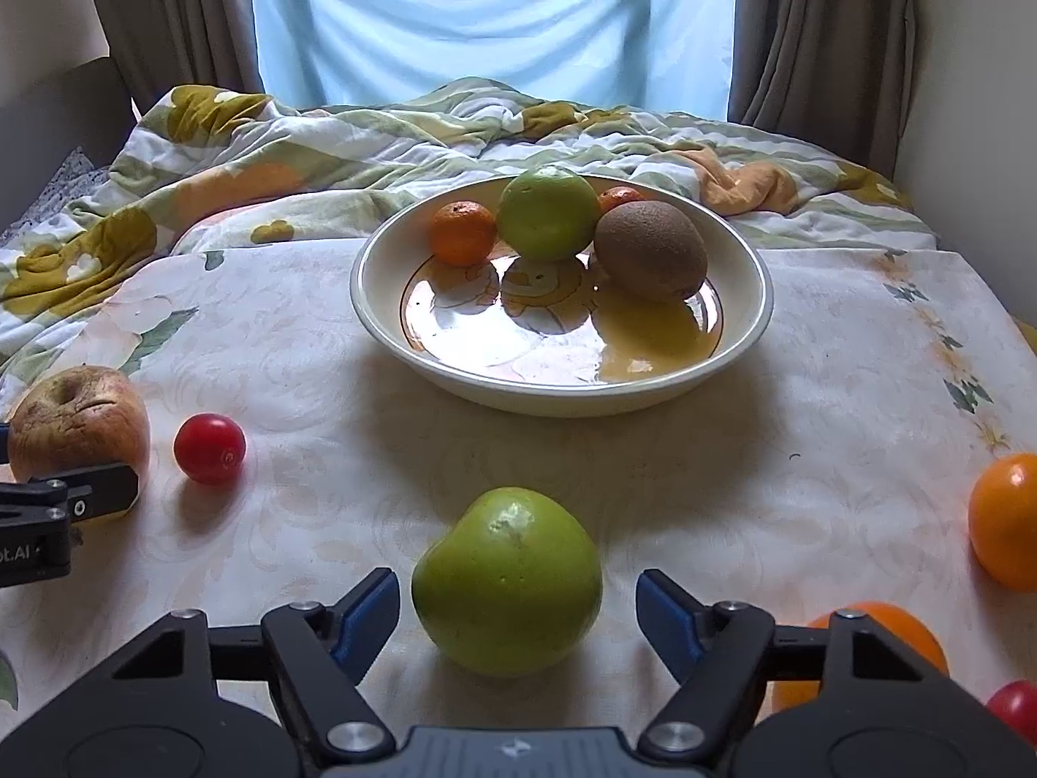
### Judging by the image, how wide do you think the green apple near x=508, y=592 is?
Around 0.044 m across.

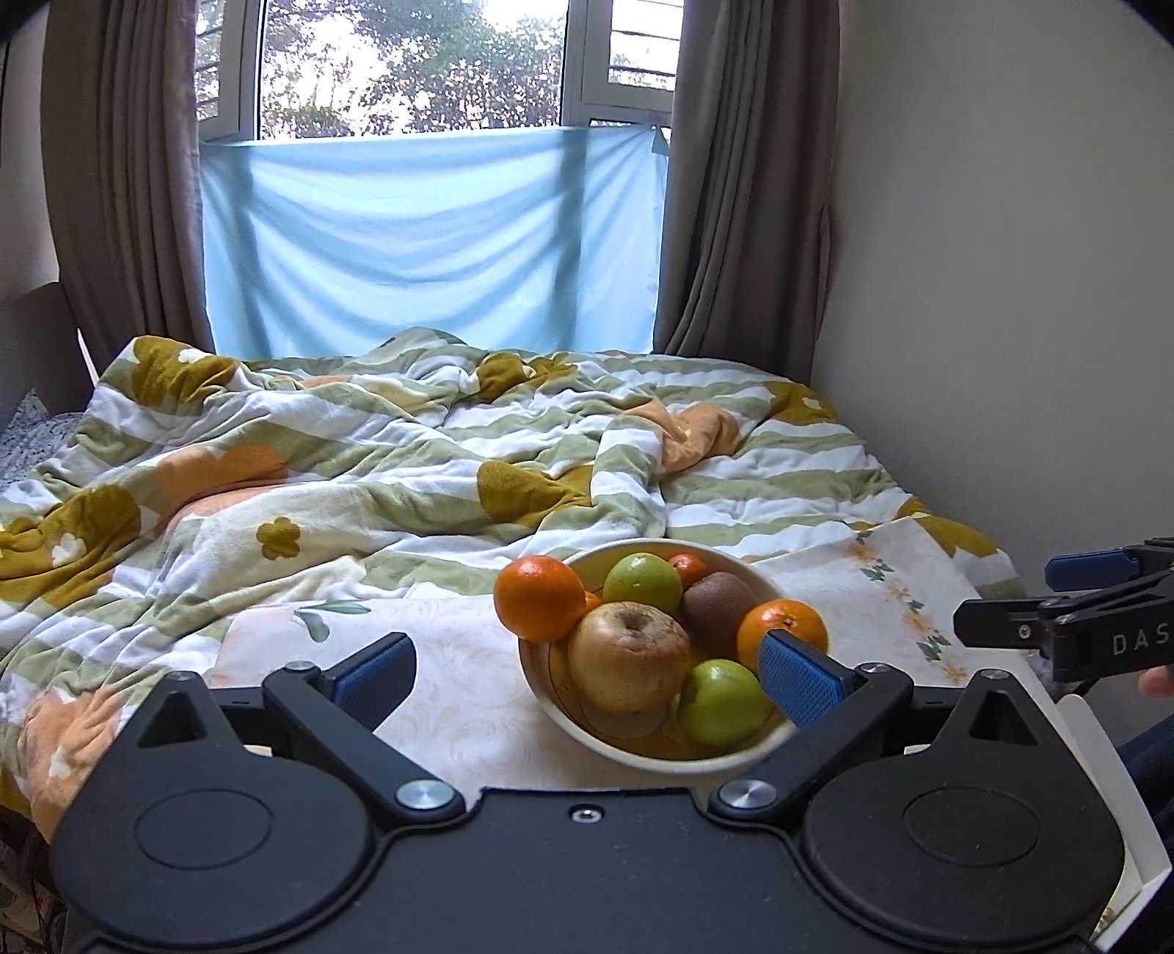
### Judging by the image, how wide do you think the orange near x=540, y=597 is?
Around 0.053 m across.

